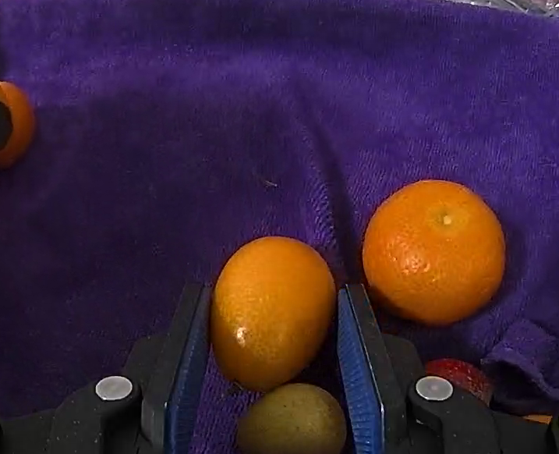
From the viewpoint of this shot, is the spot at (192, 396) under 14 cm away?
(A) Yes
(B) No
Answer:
(A) Yes
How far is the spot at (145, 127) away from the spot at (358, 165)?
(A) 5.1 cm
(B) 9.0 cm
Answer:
(B) 9.0 cm
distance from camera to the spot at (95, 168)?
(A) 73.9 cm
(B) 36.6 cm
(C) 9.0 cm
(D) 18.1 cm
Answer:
(D) 18.1 cm
